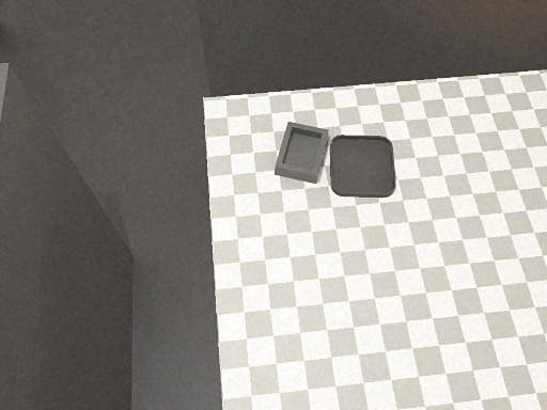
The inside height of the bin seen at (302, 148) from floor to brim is 0.016 meters.
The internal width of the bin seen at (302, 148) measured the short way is 0.048 meters.
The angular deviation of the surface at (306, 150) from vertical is 90°.
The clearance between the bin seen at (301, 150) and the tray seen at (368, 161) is 0.006 meters.
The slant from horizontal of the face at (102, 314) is 90°.
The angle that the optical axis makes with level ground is 64°.
